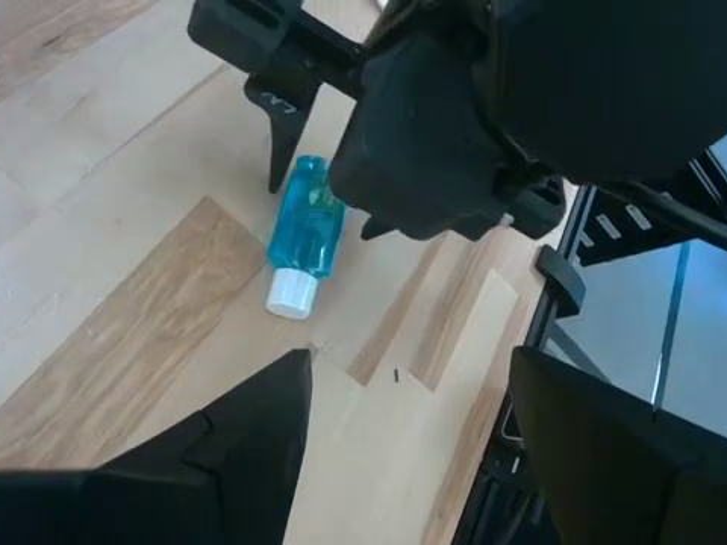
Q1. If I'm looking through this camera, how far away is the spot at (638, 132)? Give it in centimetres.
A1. About 11.2 centimetres from the camera.

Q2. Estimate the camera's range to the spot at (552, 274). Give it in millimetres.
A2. Maybe 390 millimetres.

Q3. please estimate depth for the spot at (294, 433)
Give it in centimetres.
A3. The depth is 8.8 centimetres.

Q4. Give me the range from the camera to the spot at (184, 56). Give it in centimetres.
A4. The depth is 26.8 centimetres.

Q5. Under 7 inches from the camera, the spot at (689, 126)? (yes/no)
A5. yes

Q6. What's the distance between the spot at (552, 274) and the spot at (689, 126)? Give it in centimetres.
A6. Roughly 29.3 centimetres in a straight line.

